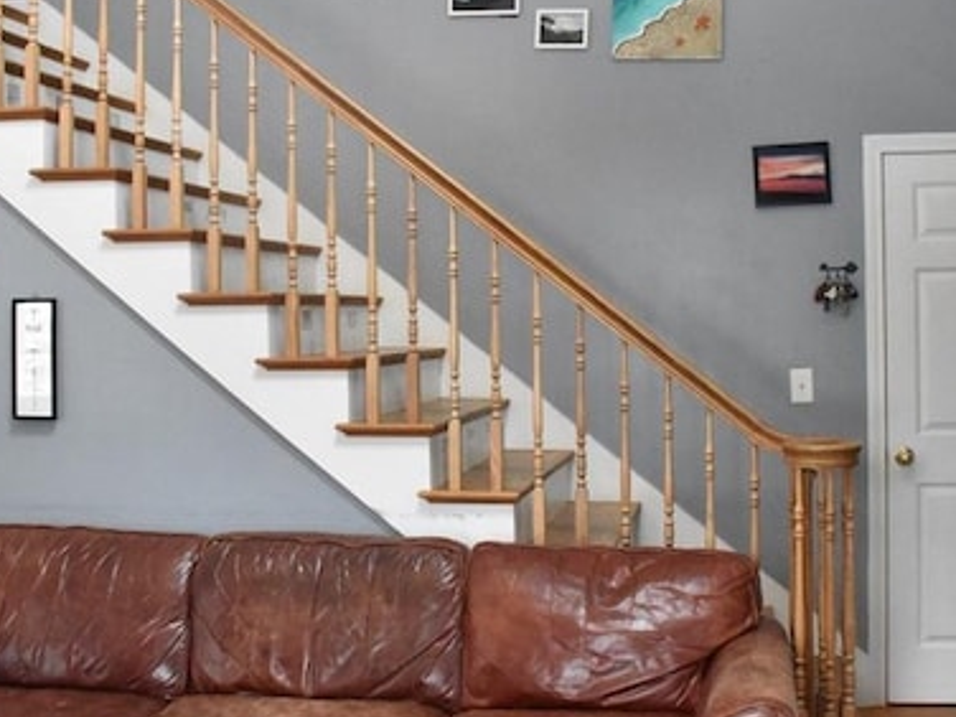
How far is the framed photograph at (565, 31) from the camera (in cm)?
379.1
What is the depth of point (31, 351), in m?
3.068
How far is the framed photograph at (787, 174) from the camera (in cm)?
370.3
